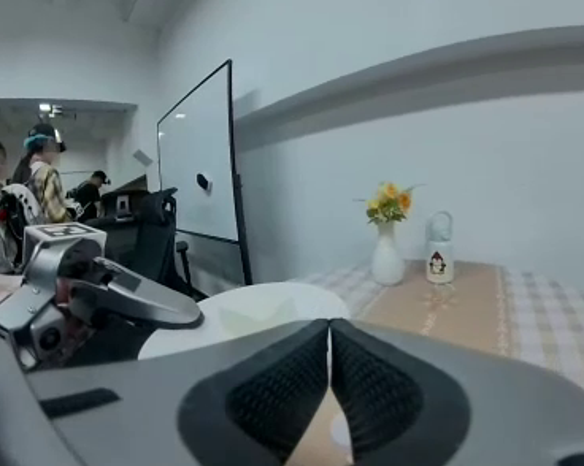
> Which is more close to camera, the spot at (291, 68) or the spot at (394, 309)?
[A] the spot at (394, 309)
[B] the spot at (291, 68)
A
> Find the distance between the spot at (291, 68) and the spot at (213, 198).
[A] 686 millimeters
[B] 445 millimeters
A
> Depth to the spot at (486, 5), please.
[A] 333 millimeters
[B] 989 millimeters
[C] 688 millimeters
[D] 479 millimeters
A
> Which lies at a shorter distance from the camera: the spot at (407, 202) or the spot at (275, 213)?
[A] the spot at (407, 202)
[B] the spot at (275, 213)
A
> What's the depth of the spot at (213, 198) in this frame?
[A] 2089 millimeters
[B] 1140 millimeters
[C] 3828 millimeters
B
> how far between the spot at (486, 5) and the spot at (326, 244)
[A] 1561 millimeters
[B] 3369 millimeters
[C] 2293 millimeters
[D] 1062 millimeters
D
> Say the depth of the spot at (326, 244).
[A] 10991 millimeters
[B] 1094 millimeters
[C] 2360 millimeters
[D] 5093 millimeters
B
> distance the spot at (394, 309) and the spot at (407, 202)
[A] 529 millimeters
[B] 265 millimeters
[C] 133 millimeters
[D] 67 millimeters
B
